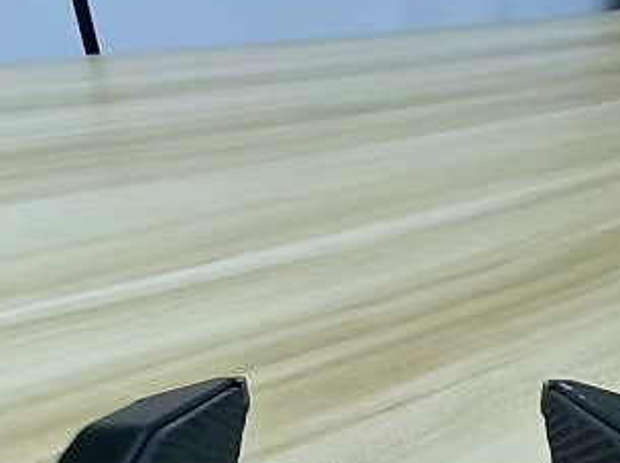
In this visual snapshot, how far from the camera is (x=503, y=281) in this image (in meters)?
0.310

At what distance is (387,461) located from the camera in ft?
0.666

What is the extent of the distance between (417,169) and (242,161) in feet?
0.417

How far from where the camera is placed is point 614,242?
1.124 ft

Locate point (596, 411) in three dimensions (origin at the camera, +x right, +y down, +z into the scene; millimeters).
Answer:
(37, 22, 72)

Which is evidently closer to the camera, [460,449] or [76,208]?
[460,449]

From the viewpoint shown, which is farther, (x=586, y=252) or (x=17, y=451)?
(x=586, y=252)

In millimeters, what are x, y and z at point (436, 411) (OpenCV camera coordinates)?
(47, 68, 224)

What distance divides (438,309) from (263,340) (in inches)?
3.29

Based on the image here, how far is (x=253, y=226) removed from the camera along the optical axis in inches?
14.91

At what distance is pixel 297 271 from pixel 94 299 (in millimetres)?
97

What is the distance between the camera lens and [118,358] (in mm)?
267

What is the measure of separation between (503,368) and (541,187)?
0.687 feet

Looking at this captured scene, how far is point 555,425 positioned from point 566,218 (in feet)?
1.028

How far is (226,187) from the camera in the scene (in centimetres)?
43.7

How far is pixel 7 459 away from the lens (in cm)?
21.8

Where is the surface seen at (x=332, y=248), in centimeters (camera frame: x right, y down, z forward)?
(1.2, 1.0, 35.0)

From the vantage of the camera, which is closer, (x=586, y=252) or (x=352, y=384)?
(x=352, y=384)

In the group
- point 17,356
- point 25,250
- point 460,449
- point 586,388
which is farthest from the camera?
point 25,250

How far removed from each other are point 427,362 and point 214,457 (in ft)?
0.584

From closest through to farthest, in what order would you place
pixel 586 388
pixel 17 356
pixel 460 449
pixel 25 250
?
pixel 586 388 → pixel 460 449 → pixel 17 356 → pixel 25 250

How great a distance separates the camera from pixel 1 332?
0.290 metres

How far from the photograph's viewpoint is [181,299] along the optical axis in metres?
0.309
